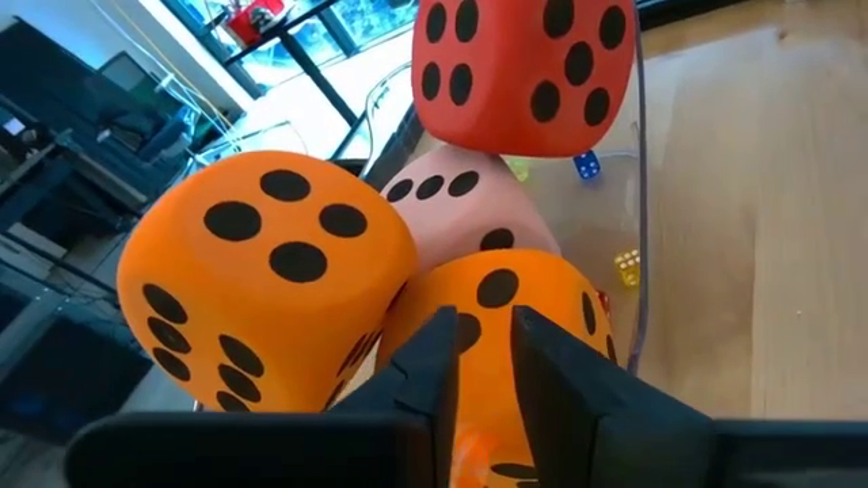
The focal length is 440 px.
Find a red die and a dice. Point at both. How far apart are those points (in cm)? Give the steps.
Red die: pixel (522, 63), depth ≈ 17.4 cm
Dice: pixel (266, 266), depth ≈ 13.7 cm
Gap across the image ≈ 11.8 cm
Depth gap = 17.4 - 13.7 = 3.7 cm
Straight-line distance = sqrt(gap across the image^2 + depth gap^2) = sqrt(11.8^2 + 3.7^2) = 12.4 cm
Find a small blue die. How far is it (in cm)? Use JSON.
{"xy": [589, 167], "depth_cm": 29.2}
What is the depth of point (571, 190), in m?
0.302
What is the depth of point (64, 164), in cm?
260.0
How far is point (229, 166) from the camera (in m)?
0.156
